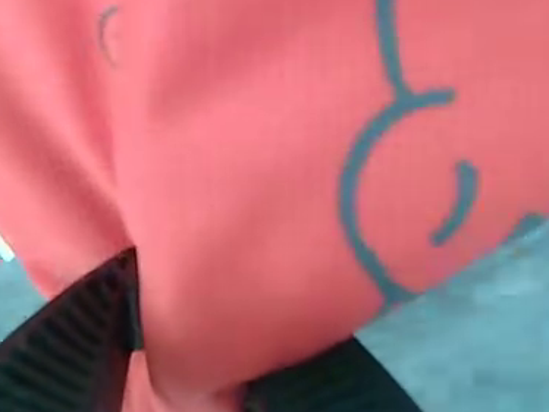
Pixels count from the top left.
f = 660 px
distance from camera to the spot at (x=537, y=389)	16.6 cm
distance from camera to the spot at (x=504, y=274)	14.8 cm
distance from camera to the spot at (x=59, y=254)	16.3 cm
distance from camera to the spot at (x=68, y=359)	9.7 cm
